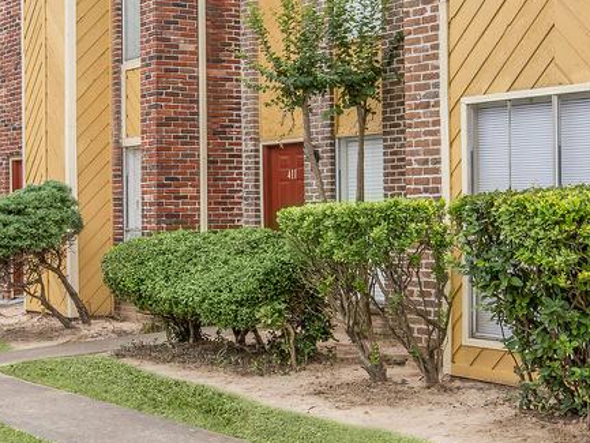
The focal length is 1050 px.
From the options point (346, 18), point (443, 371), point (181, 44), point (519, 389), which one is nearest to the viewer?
point (519, 389)

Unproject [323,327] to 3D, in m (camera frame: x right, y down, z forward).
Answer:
(0.28, 1.03, 10.29)

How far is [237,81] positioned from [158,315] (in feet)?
14.6

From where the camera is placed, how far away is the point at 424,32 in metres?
9.74

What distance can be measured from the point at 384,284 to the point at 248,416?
5.62 feet

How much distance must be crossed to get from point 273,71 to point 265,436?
5.88 meters

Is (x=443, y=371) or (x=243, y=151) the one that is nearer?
(x=443, y=371)

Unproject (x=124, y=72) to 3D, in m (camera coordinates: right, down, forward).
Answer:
(-2.46, -2.15, 15.12)

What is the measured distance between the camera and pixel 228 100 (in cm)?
1449

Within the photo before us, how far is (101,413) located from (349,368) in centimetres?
271

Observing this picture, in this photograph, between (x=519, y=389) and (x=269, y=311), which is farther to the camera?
(x=269, y=311)

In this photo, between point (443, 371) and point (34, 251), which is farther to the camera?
point (34, 251)

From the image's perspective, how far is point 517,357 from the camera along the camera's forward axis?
26.2ft

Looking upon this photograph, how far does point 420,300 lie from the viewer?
31.9 feet

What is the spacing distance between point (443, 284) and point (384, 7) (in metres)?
4.04

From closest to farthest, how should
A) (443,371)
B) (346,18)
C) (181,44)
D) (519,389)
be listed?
(519,389) < (443,371) < (346,18) < (181,44)

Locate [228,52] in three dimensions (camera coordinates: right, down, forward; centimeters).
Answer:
(-92, -232, 1441)

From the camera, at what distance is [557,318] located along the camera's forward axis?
7095mm

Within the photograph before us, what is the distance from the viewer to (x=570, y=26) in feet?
27.6

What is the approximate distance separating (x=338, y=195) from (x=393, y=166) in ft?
4.64

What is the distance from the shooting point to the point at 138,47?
14891mm

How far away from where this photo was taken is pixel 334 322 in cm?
1101

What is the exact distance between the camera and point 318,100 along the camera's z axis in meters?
12.6
